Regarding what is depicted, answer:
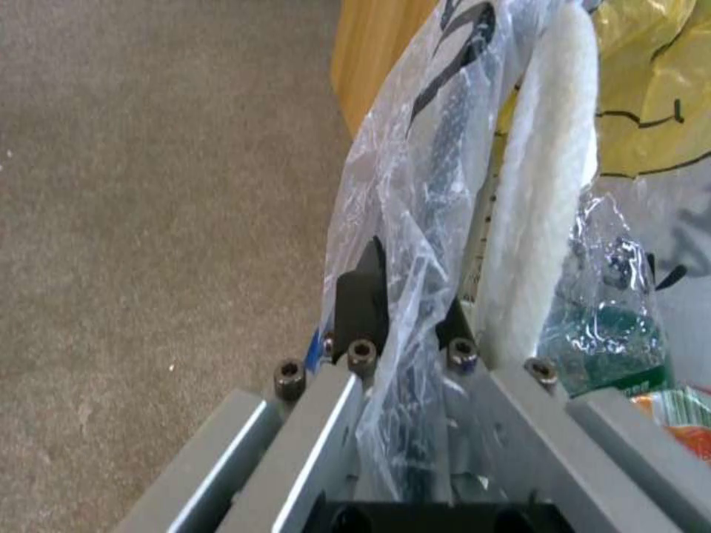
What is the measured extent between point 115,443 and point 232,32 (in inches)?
22.45

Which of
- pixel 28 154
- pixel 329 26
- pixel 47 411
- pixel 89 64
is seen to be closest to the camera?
pixel 47 411

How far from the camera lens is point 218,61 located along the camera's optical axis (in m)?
0.624

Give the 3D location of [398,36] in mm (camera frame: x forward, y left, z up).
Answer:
(487, -60, 237)

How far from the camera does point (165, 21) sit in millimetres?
634

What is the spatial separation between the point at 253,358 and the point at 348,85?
41.1 cm

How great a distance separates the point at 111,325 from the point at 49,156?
0.682ft

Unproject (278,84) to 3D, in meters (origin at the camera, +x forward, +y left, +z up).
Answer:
(0.645, 0.135, 0.249)

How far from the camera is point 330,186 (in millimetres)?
568

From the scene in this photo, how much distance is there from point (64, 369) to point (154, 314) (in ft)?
0.284

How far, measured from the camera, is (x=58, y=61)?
0.524 metres

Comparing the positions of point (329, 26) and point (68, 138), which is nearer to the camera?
point (68, 138)

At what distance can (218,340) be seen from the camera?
406mm

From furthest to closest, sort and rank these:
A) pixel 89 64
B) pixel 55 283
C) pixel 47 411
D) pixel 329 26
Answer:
1. pixel 329 26
2. pixel 89 64
3. pixel 55 283
4. pixel 47 411

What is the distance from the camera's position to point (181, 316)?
40.6 cm

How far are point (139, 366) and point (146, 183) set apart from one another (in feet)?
0.644

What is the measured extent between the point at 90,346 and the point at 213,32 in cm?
48.5

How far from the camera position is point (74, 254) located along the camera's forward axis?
0.403m

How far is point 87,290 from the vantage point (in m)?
0.389

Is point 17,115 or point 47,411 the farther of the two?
point 17,115

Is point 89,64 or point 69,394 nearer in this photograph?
point 69,394

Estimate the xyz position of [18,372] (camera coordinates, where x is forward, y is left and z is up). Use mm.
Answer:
(338, 318, -73)

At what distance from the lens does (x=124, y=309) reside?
391 millimetres
